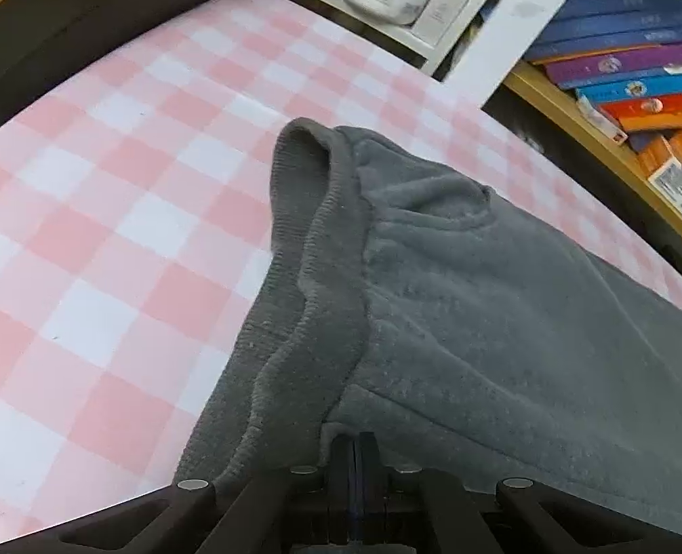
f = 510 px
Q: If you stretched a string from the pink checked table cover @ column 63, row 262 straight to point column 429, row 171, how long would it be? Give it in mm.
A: Approx. 176 millimetres
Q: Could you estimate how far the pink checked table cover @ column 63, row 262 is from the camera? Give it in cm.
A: Approx. 16.0 centimetres
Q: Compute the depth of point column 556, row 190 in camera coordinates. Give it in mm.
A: Approx. 387 millimetres
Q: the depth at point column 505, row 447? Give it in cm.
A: Approx. 16.8 centimetres
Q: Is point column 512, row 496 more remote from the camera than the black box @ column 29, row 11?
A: No
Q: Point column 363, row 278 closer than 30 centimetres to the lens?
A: Yes
